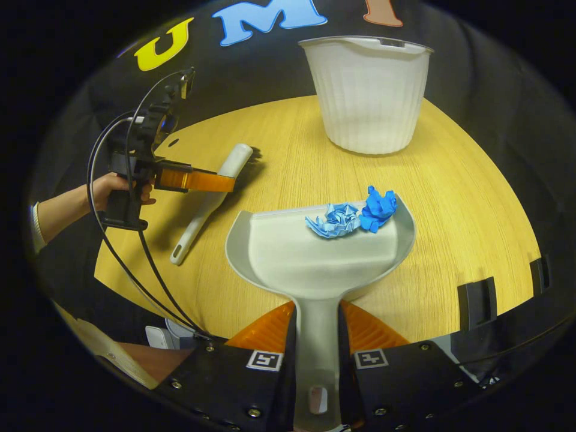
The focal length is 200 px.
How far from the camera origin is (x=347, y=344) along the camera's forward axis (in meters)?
0.08

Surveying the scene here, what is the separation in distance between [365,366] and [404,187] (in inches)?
11.54

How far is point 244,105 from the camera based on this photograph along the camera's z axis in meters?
0.63

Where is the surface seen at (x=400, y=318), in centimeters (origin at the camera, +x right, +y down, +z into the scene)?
(12.4, 12.9, 16.6)

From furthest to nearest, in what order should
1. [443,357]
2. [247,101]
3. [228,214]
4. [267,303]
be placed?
1. [247,101]
2. [228,214]
3. [267,303]
4. [443,357]

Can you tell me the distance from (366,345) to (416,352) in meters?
0.03

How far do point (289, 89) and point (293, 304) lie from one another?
0.71 meters

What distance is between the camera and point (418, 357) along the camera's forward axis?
0.159 ft

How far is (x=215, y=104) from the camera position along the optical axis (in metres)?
0.61

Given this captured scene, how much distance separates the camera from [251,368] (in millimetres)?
56

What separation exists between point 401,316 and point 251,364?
188 mm

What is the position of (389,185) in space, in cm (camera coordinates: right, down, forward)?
(15.8, -5.8, 27.9)

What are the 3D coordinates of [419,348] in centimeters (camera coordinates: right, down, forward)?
(5.8, 6.8, 5.4)

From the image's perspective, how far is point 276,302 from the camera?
0.718ft

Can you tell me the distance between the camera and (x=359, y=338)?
81mm

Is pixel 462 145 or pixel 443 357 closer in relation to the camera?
pixel 443 357

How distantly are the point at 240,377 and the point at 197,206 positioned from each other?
1.198ft

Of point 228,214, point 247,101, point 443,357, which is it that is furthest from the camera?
point 247,101

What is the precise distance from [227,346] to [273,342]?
26 millimetres

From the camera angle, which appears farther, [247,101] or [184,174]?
[247,101]

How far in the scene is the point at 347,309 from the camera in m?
0.11

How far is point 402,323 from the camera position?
0.530 ft

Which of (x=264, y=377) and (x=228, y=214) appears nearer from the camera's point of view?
(x=264, y=377)
